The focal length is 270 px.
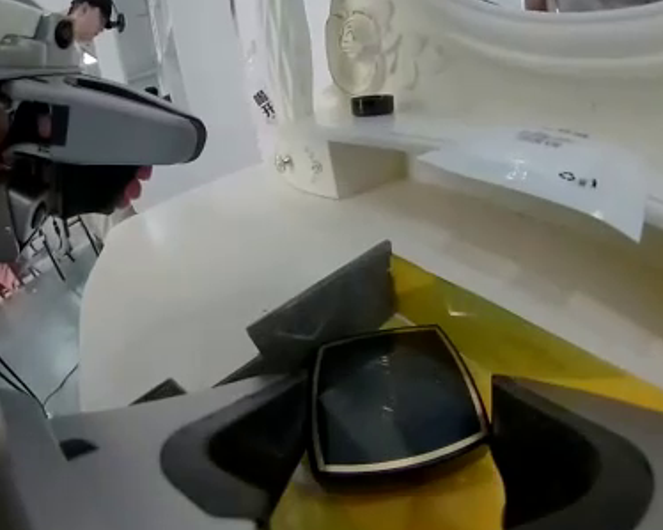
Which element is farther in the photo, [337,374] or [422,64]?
[422,64]

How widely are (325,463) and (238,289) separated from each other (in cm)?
16.3

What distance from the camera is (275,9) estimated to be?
0.254m

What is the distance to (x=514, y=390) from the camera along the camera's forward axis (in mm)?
73

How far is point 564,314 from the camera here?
128mm

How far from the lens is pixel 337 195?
1.025 feet

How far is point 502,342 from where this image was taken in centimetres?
9.5

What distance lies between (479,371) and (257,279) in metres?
0.182

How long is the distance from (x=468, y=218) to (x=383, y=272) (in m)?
0.146

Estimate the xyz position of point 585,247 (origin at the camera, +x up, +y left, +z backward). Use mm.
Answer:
(12, -208, -157)

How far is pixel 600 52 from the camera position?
0.296 ft

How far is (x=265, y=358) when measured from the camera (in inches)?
4.44

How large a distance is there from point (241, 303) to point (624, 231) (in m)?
0.234

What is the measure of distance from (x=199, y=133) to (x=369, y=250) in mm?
114

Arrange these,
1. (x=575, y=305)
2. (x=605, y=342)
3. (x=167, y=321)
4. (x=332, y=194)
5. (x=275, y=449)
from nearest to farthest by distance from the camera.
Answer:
(x=275, y=449)
(x=605, y=342)
(x=575, y=305)
(x=167, y=321)
(x=332, y=194)

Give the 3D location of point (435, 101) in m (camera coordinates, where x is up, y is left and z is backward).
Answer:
(0.183, -0.108, -0.250)

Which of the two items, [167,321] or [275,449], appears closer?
[275,449]

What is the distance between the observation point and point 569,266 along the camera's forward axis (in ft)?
0.495

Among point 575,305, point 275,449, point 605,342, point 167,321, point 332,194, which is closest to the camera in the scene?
point 275,449

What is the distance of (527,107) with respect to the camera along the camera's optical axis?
168 millimetres

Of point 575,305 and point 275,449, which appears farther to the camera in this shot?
point 575,305

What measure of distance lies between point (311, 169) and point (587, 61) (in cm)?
29.5

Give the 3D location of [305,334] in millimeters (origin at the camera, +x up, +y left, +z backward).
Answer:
(-31, 12, -120)
